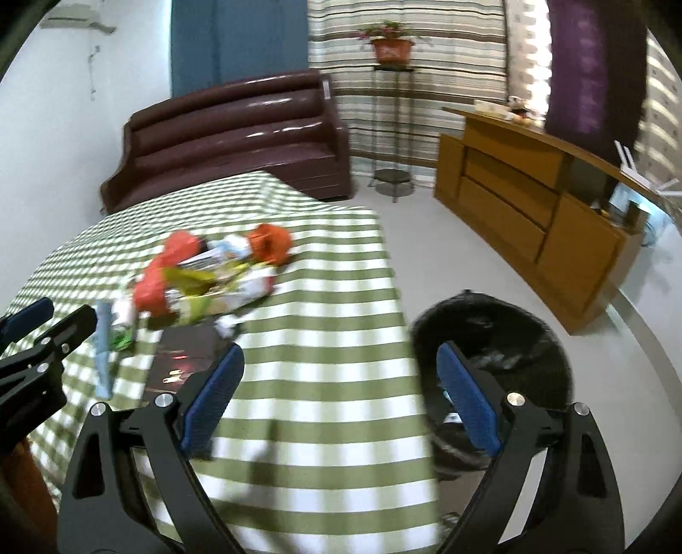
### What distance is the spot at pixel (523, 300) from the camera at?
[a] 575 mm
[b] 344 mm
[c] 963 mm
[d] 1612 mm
[c]

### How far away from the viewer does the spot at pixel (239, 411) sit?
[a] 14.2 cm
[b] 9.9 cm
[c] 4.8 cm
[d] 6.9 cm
[a]

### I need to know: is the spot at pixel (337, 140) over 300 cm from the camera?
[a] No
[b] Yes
[a]

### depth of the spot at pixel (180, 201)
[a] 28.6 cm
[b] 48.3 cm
[b]

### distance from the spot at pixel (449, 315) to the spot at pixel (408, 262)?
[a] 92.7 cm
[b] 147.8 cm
[a]

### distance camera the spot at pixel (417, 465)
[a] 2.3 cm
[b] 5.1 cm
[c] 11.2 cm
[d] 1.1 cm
[c]

